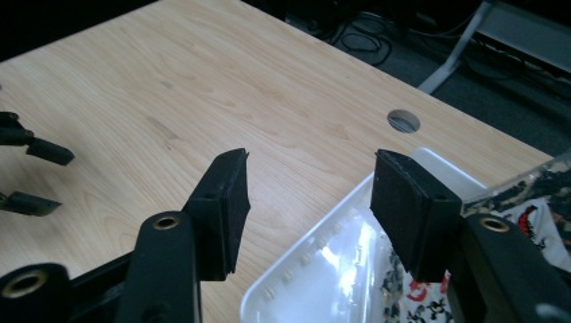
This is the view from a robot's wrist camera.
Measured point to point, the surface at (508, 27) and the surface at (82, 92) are 64in apart.
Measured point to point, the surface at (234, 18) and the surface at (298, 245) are 19in apart.
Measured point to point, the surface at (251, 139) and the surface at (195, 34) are 11in apart.
